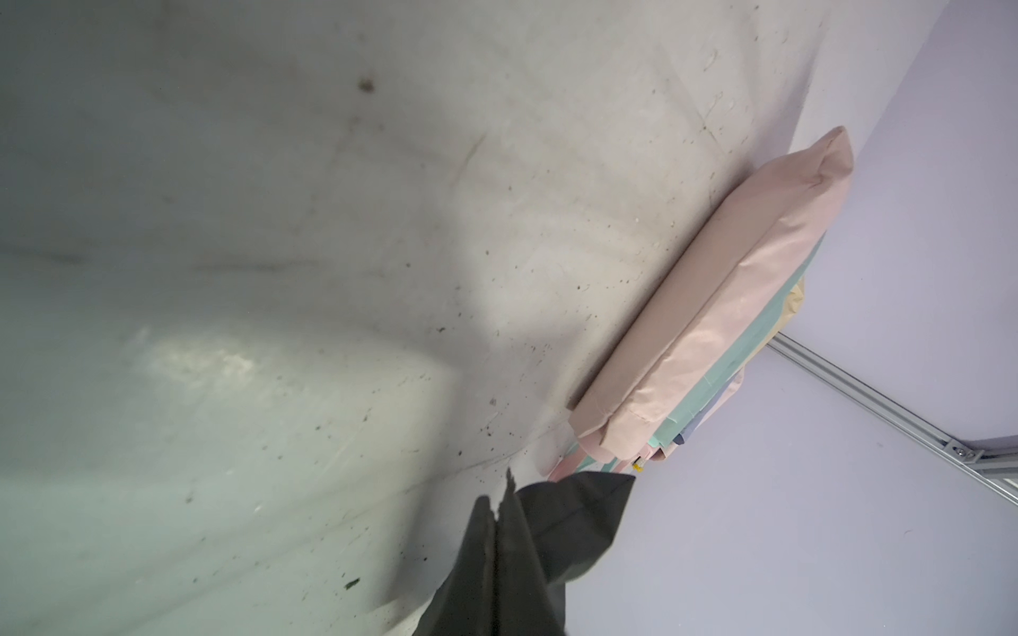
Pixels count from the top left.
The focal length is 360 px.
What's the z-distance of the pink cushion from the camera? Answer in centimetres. around 15.9 cm
